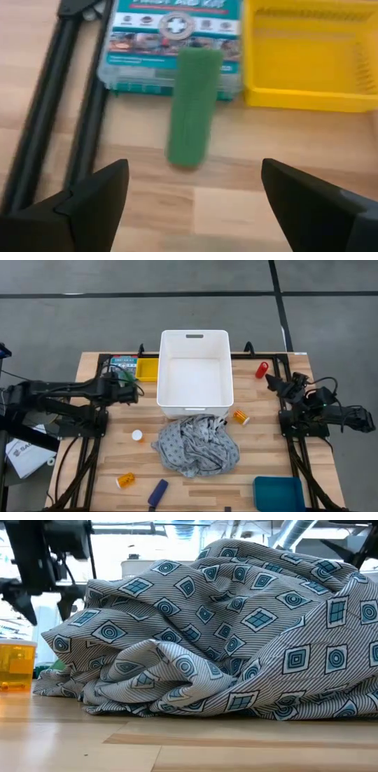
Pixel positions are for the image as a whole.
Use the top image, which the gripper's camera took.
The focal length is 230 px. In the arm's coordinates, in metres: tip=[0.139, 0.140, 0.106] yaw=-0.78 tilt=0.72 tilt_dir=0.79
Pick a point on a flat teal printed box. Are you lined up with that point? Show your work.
Flat teal printed box: pixel (172, 35)
Where the gripper would land if lowered vertically: (189, 193)
Gap right in the image ≈ -0.016 m
Gap up in the image ≈ 0.150 m
Image right, in the arm's axes = (cos(yaw), sin(yaw)) = (cos(-0.78), sin(-0.78)) = (0.711, -0.703)
Image up, in the arm's axes = (-sin(yaw), cos(yaw)) = (0.703, 0.711)
Move = gap right × image right + gap up × image up = -0.016 × (0.711, -0.703) + 0.150 × (0.703, 0.711) = (0.094, 0.118) m
Target = tip + move = (0.139, 0.140) + (0.094, 0.118) = (0.233, 0.258) m
Distance to move = √(0.094² + 0.118²) = 0.151 m
Lined up (within 0.02 m)? 0.151 ≥ 0.02, so no
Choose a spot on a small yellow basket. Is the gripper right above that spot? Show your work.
Small yellow basket: pixel (309, 59)
Where the gripper would land if lowered vertically: (189, 193)
Gap right in the image ≈ 0.146 m
Gap up in the image ≈ 0.150 m
Image right, in the arm's axes = (cos(yaw), sin(yaw)) = (cos(-0.78), sin(-0.78)) = (0.711, -0.703)
Image up, in the arm's axes = (-sin(yaw), cos(yaw)) = (0.703, 0.711)
Move = gap right × image right + gap up × image up = 0.146 × (0.711, -0.703) + 0.150 × (0.703, 0.711) = (0.209, 0.004) m
Target = tip + move = (0.139, 0.140) + (0.209, 0.004) = (0.348, 0.144) m
Distance to move = √(0.209² + 0.004²) = 0.209 m
Lined up (within 0.02 m)? 0.209 ≥ 0.02, so no
